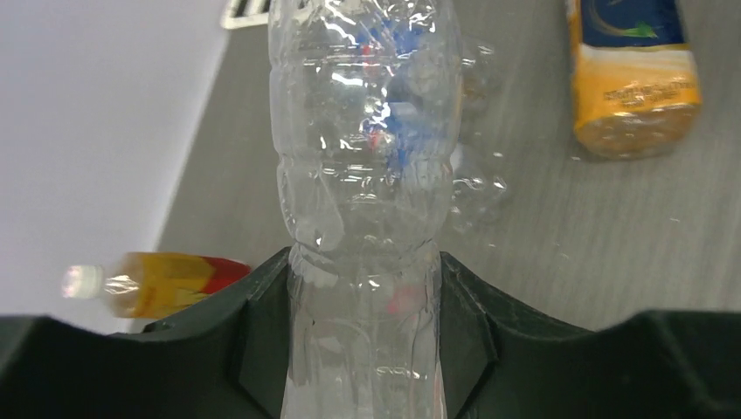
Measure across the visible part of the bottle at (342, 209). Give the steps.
Actual size ≈ 4.9 cm
Opposite edges: (283, 211), (447, 206)
Apparent size = √((447 − 283)² + (211 − 206)²) = 164 px
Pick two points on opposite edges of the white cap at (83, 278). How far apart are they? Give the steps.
Actual size ≈ 2.9 cm
Opposite edges: (83, 265), (83, 298)
Apparent size = 298 − 265 = 33 px
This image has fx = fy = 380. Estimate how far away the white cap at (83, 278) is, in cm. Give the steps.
Distance = focal length × actual size / apparent size = 380 × 2.9 / 33 = 33.4 cm
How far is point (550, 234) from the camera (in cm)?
29.5
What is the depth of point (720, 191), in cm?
24.3
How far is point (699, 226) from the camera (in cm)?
24.5
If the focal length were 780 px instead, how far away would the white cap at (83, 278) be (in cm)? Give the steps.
Distance = focal length × actual size / apparent size = 780 × 2.9 / 33 = 68.5 cm
